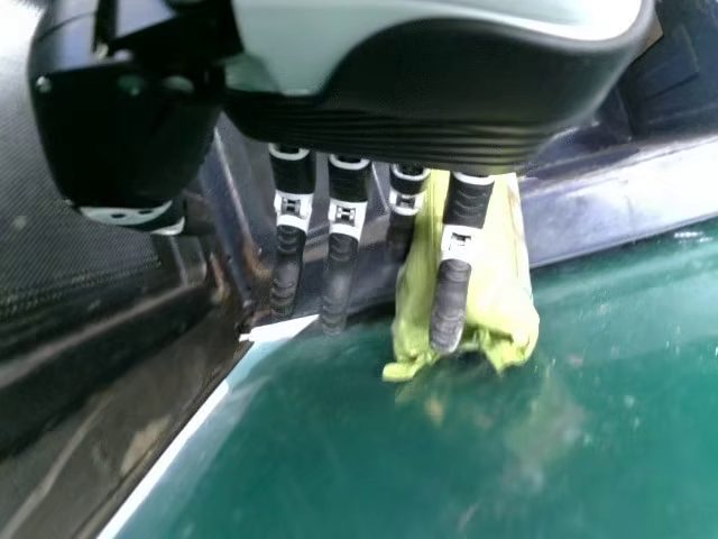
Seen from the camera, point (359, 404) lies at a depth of 14.8cm.
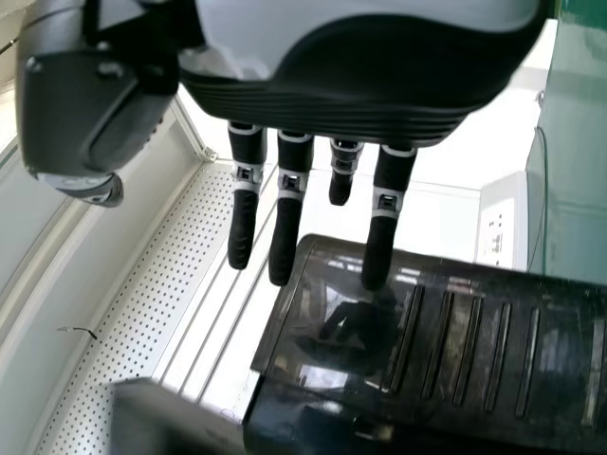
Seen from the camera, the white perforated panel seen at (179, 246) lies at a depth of 92.7cm.
